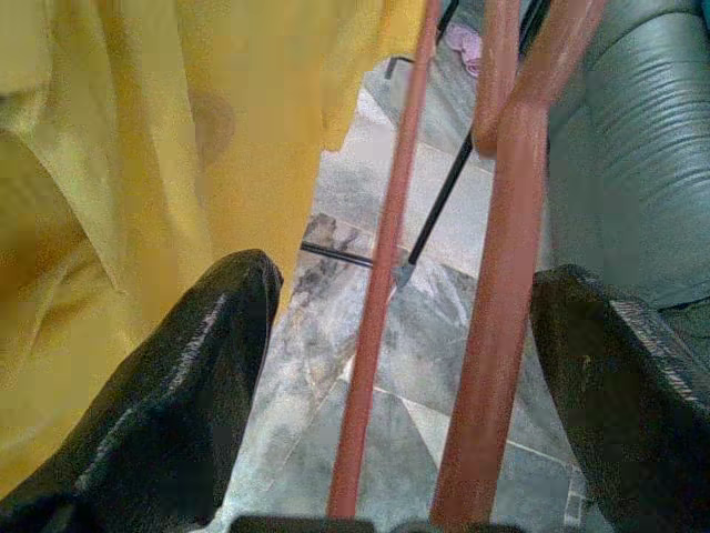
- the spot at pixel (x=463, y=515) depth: 7 centimeters
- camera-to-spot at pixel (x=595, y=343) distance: 8 centimeters
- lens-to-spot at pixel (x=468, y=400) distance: 8 centimeters
